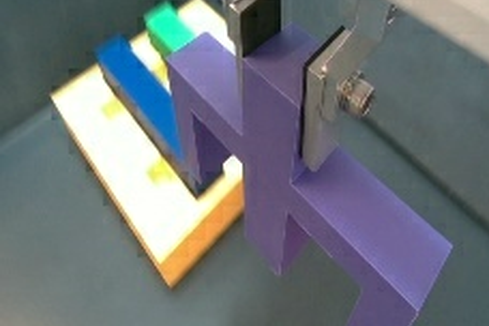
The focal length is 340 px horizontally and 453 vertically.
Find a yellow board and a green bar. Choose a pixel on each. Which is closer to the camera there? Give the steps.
Yellow board: at (176, 228), depth ≈ 33.5 cm
Green bar: at (166, 31), depth ≈ 42.7 cm
Comparison: 33.5 < 42.7
Answer: yellow board
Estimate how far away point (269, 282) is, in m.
0.370
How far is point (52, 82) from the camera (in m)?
0.470
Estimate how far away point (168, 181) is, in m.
0.367
